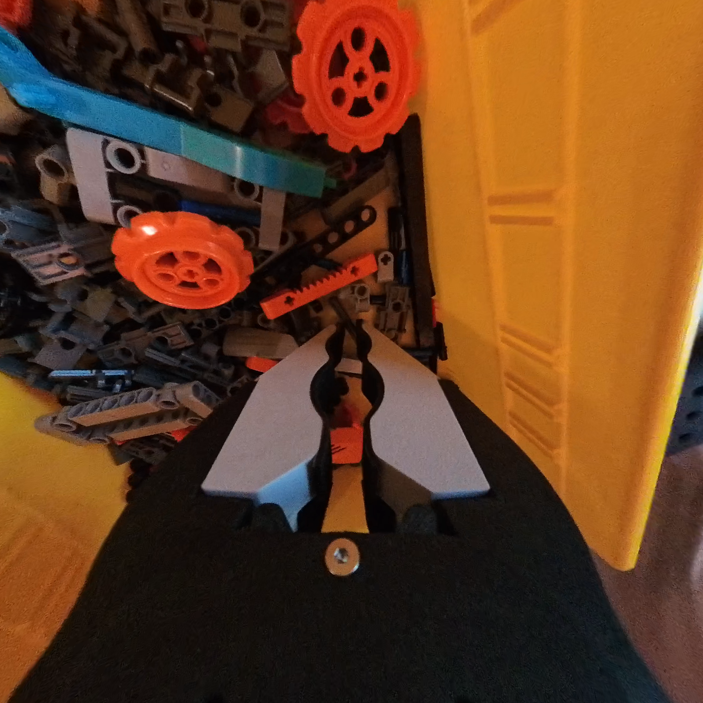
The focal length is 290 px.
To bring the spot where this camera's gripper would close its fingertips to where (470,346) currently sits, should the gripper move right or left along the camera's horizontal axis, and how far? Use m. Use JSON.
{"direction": "right", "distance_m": 0.059}

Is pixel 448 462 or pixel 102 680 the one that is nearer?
pixel 102 680

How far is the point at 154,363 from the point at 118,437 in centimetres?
3.8

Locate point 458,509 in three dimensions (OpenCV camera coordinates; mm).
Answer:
(22, 33, 61)

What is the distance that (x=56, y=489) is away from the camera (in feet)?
0.398

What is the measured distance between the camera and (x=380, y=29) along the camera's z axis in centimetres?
8.4

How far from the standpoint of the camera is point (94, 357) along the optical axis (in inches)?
5.09

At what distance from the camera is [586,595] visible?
0.049 meters

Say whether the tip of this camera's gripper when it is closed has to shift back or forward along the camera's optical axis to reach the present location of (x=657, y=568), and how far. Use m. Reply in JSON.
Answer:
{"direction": "forward", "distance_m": 0.145}

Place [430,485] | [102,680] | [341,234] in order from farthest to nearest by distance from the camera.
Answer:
[341,234] > [430,485] > [102,680]

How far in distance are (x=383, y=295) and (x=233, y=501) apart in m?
0.113

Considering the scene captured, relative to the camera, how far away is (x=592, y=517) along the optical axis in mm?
114

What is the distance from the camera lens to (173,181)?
0.091 meters

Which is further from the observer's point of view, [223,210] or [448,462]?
[223,210]

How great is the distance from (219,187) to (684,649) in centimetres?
49.0

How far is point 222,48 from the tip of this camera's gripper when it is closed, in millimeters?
106

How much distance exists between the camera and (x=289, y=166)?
81mm

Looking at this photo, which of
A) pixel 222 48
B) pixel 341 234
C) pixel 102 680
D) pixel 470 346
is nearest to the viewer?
pixel 102 680

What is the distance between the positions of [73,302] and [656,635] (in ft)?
1.668

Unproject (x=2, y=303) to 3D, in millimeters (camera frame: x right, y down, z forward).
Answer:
(-119, -16, 101)

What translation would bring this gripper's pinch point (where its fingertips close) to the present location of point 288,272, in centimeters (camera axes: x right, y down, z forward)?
(-2.6, -1.9, -2.7)

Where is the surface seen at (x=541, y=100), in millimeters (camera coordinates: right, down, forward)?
(43, -57, 67)

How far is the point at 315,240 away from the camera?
11.9cm

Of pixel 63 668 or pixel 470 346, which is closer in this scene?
pixel 63 668

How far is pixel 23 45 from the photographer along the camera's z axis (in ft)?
0.255

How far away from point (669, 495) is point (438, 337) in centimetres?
36.3

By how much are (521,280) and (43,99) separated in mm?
139
